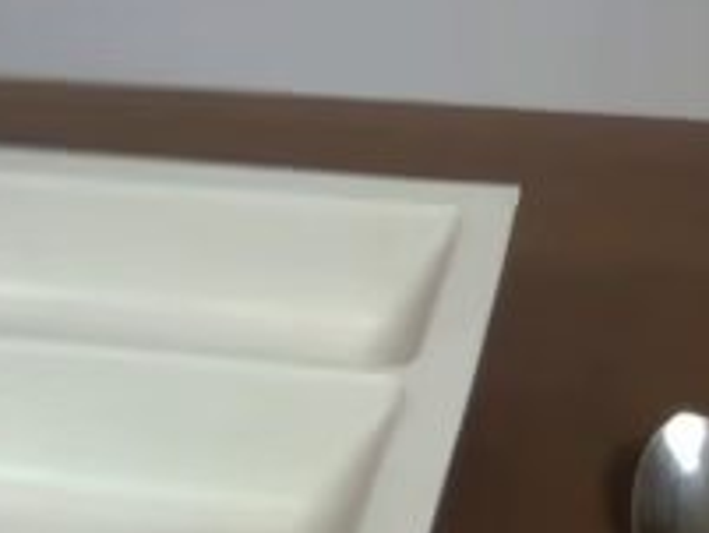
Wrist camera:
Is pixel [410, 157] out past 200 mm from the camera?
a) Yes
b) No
a) Yes
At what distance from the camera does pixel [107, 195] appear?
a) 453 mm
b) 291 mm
a) 453 mm
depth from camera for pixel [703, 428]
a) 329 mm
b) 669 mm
a) 329 mm
